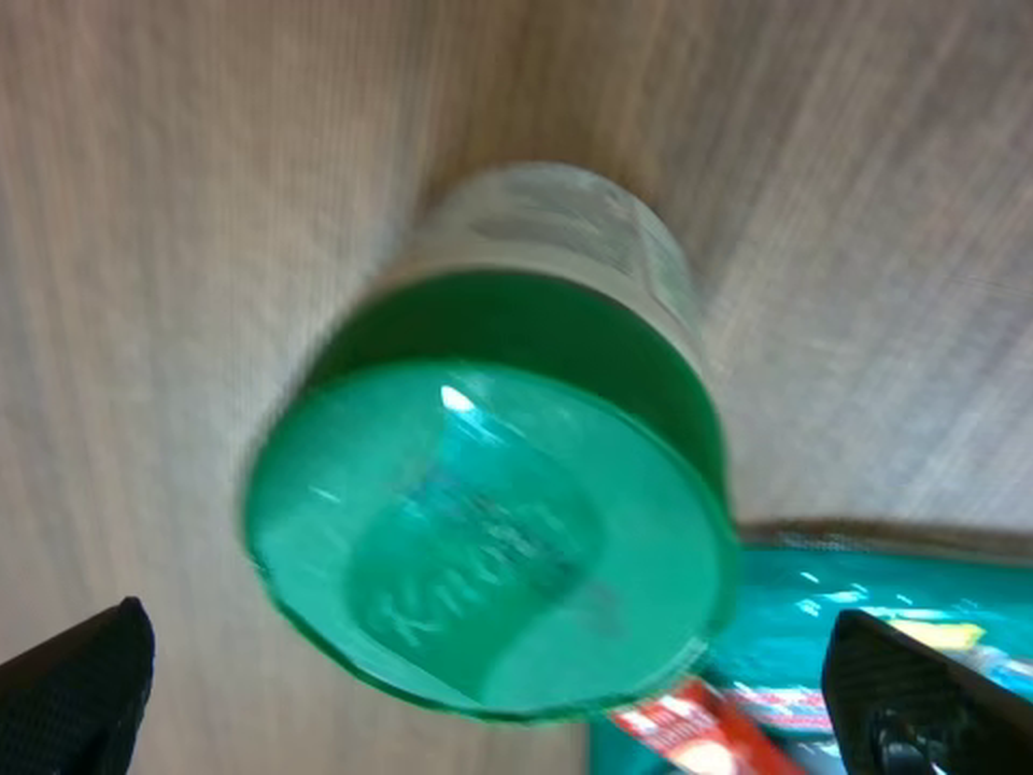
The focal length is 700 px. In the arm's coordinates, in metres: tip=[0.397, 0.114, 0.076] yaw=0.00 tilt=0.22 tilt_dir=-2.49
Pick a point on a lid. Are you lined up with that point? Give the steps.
Lid: at (491, 545)
Where the gripper would land: (486, 642)
Offset right in the picture ≈ 0.001 m
Offset up in the picture ≈ 0.017 m
Picture right, in the arm's axes = (cos(yaw), sin(yaw)) = (cos(0.00), sin(0.00)) = (1.000, 0.000)
Picture up, in the arm's axes = (-sin(yaw), cos(yaw)) = (0.000, 1.000)
Move = offset right × picture right + offset up × picture up = 0.001 × (1.000, 0.000) + 0.017 × (0.000, 1.000) = (0.001, 0.017) m
Goal = tip + move = (0.397, 0.114) + (0.001, 0.017) = (0.398, 0.131) m
Distance to move = √(0.001² + 0.017²) = 0.017 m
Lined up (within 0.02 m)? 0.017 < 0.02, so yes
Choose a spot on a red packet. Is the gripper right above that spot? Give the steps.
Red packet: at (689, 724)
Where the gripper would land: (486, 642)
Offset right in the picture ≈ 0.046 m
Offset up in the picture ≈ -0.104 m
Picture right, in the arm's axes = (cos(yaw), sin(yaw)) = (cos(0.00), sin(0.00)) = (1.000, 0.000)
Picture up, in the arm's axes = (-sin(yaw), cos(yaw)) = (0.000, 1.000)
Move = offset right × picture right + offset up × picture up = 0.046 × (1.000, 0.000) + (-0.104) × (0.000, 1.000) = (0.046, -0.104) m
Goal = tip + move = (0.397, 0.114) + (0.046, -0.104) = (0.443, 0.010) m
Distance to move = √(0.046² + (-0.104)²) = 0.114 m
Lined up (within 0.02 m)? 0.114 ≥ 0.02, so no
